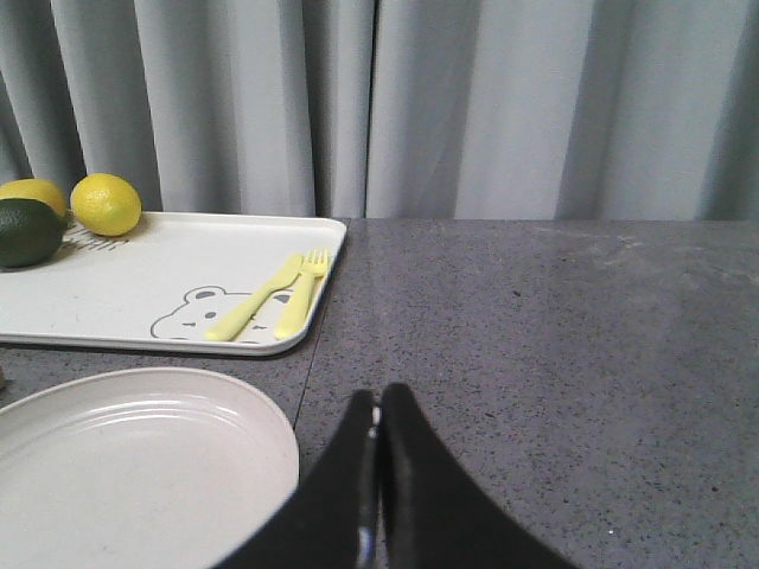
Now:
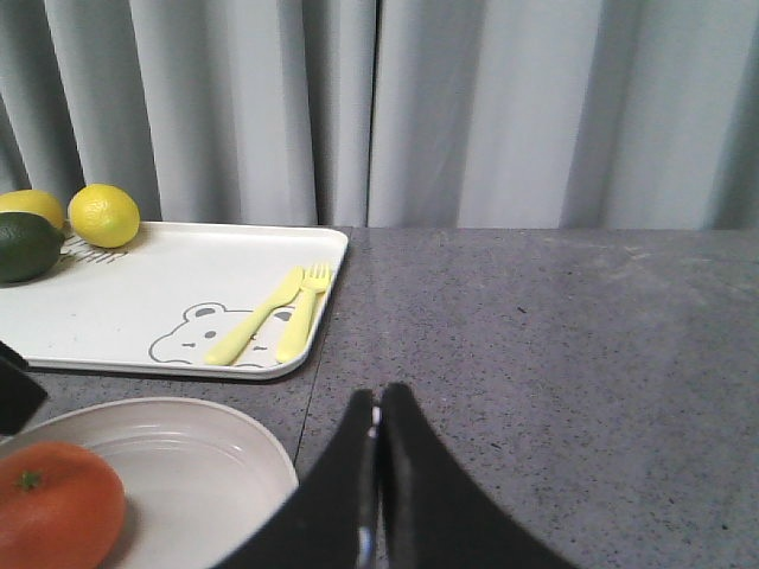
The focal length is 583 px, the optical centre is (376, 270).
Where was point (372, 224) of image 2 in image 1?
[371, 215]
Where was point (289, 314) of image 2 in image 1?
[288, 297]
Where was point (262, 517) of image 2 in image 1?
[261, 478]
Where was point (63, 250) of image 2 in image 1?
[65, 238]
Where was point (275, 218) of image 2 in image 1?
[274, 210]
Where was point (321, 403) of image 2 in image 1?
[320, 377]
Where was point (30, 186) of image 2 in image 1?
[32, 176]
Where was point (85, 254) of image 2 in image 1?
[87, 242]
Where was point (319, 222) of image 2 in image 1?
[318, 212]
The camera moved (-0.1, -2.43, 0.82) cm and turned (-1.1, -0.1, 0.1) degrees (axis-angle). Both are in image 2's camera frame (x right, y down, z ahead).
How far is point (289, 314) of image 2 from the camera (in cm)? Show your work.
In image 1: (288, 297)
Lens distortion: small
Without the rotation = (288, 297) rotated by (1.1, 0.1, -0.1) degrees = (289, 286)
Parallax in y = 286 − 314 = -28 px
Pixels from centre = 286 − 270 = 16 px
Depth = (focal length × move down − pixels from centre × move ahead) / parallax = (583 × (-2.43) − 16 × 0.82) / (-28) = (-1416.69 − 13.12) / (-28) = -1429.81 / (-28) = 51.1 cm
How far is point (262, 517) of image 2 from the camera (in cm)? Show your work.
In image 1: (261, 478)
Lens distortion: small
Without the rotation = (261, 478) rotated by (1.1, 0.1, -0.1) degrees = (263, 466)
Parallax in y = 466 − 517 = -51 px
Pixels from centre = 466 − 270 = 196 px
Depth = (focal length × move down − pixels from centre × move ahead) / parallax = (583 × (-2.43) − 196 × 0.82) / (-51) = (-1416.69 − 160.72) / (-51) = -1577.41 / (-51) = 30.9 cm
